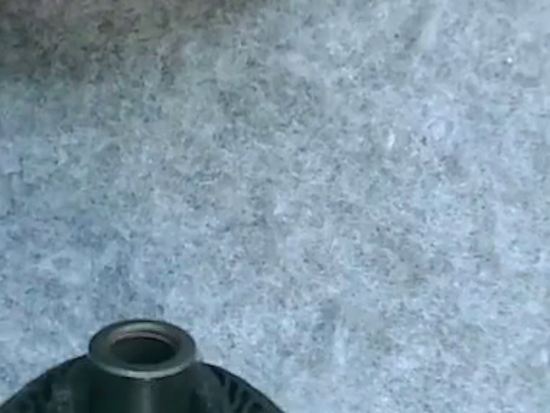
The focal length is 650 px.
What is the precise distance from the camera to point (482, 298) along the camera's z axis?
163 mm

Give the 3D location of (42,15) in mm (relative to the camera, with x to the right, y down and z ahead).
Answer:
(-55, -45, 154)

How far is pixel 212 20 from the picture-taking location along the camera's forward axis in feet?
0.525

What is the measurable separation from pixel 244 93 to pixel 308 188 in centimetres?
2.7

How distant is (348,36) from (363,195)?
3.9 cm

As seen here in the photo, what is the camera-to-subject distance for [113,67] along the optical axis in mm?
155

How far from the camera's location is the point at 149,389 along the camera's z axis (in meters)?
0.107

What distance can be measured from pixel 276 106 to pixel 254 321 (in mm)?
52

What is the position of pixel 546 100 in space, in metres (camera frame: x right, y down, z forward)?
(0.065, -0.025, 0.170)

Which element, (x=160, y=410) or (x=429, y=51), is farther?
(x=429, y=51)

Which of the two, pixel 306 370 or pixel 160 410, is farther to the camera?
pixel 306 370

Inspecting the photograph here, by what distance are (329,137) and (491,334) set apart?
6.1cm

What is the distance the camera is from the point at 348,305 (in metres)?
0.158

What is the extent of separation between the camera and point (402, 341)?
0.159m

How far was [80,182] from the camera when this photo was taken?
5.94 inches

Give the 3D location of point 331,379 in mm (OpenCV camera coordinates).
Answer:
(13, 41, 156)

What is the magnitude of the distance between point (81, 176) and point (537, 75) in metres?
0.113

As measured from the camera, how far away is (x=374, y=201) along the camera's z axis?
16.1cm

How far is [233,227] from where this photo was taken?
0.155m

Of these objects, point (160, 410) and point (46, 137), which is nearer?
point (160, 410)

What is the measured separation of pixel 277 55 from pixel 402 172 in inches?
1.61
